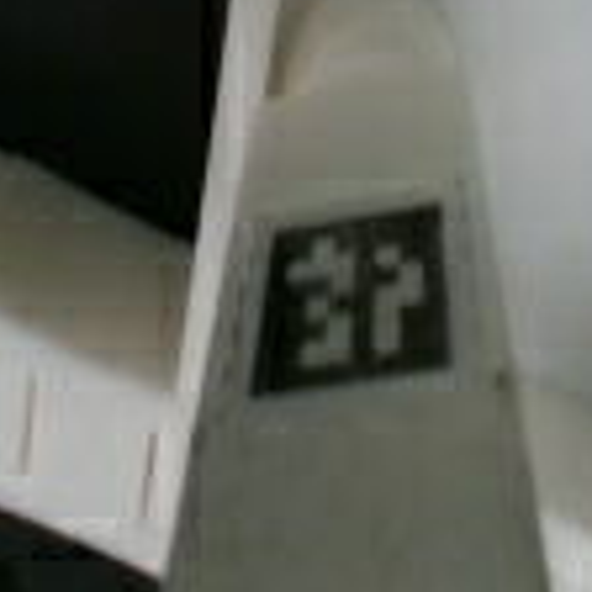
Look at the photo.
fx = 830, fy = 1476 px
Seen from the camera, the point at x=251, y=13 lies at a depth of 122mm.
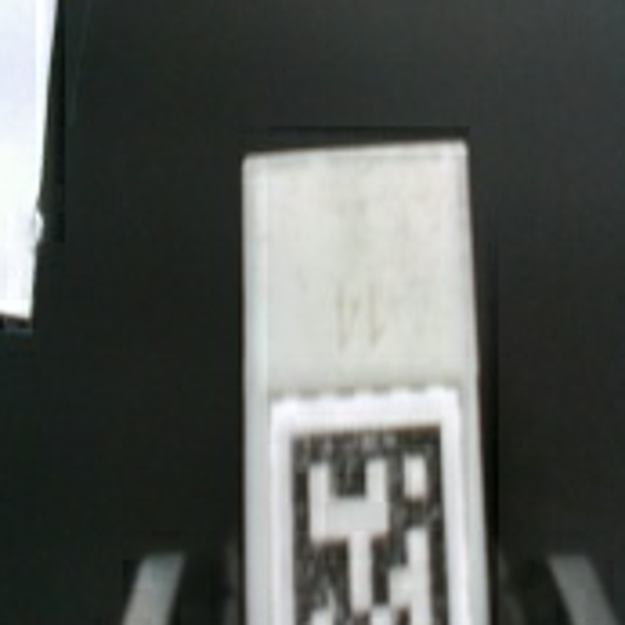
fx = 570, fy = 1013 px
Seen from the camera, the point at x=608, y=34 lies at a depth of 97mm.
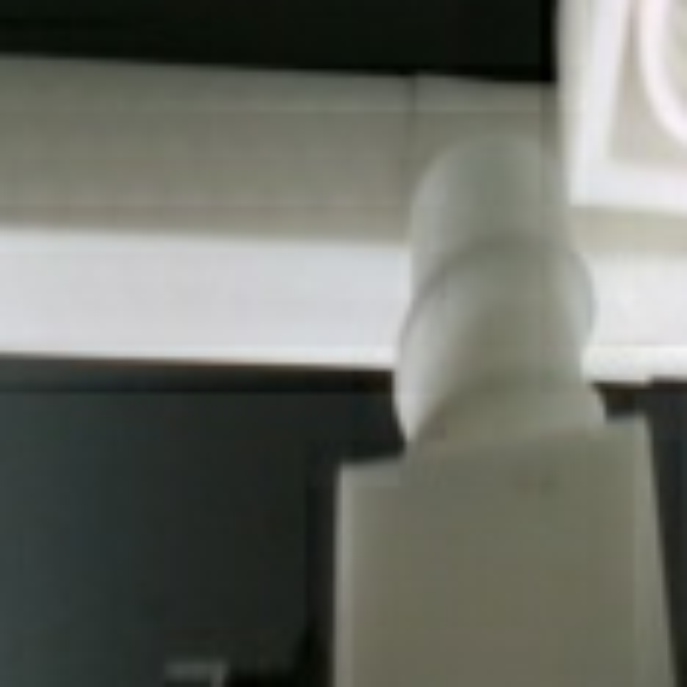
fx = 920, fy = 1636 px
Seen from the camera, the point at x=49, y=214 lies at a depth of 187mm.
